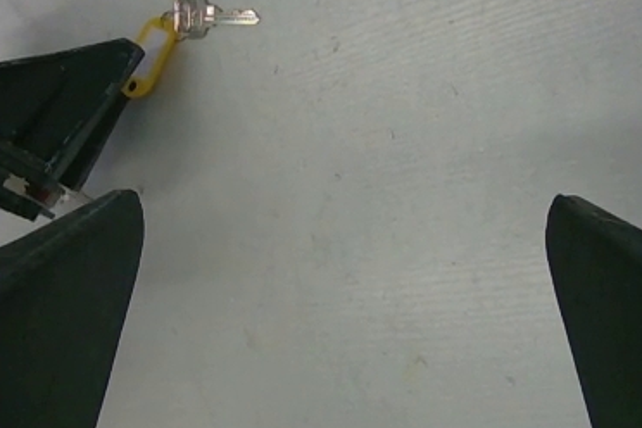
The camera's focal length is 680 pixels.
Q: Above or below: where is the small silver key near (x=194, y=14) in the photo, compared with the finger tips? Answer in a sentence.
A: In the photo, the small silver key near (x=194, y=14) is above the finger tips.
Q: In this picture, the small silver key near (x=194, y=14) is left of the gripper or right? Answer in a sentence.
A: In the photo, the small silver key near (x=194, y=14) is found to the left of the gripper.
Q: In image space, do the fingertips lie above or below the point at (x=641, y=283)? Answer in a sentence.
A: The fingertips appear above the point at (x=641, y=283) in the 2D image.
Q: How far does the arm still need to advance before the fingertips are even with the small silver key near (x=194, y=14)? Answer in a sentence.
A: The remaining forward travel before the fingers are even with the small silver key near (x=194, y=14) is 20.1 centimetres.
